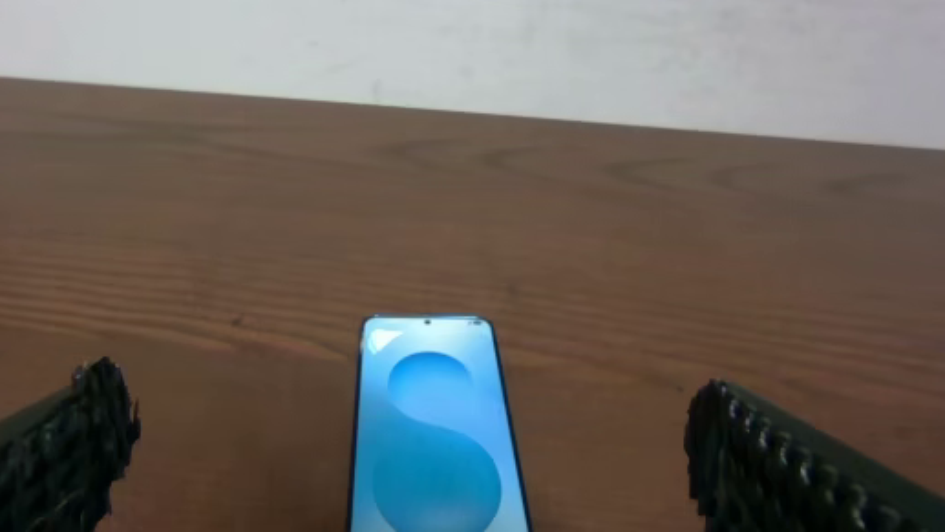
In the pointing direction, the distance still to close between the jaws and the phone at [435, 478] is 11 cm.
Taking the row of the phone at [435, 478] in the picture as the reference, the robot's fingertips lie above it.
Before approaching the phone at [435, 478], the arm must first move 1 cm right and 15 cm down.
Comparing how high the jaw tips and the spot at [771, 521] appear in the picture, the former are higher.
